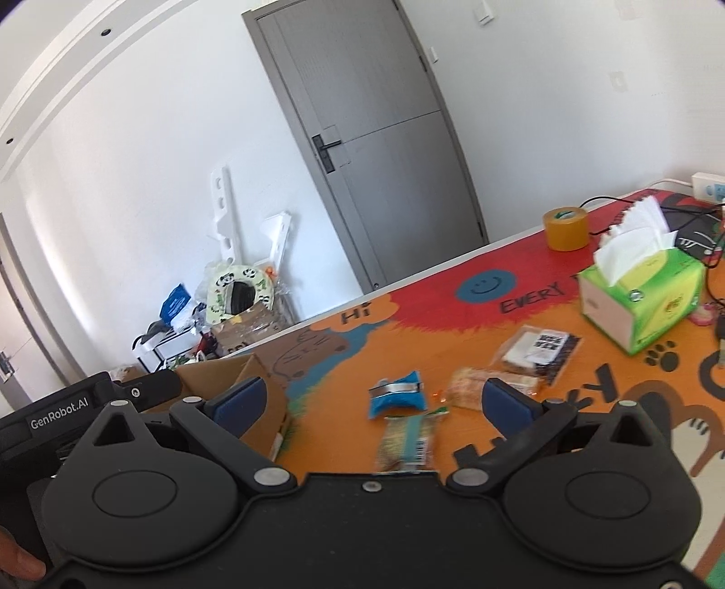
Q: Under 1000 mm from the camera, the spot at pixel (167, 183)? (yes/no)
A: no
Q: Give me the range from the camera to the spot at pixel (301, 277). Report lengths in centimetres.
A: That's 203.5 cm.
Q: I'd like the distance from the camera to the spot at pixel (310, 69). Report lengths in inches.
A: 61.1 in.
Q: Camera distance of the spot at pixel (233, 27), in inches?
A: It's 53.8 in away.
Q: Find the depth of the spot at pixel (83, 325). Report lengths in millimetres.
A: It's 1969 mm away.
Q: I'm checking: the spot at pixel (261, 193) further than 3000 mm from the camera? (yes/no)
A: no
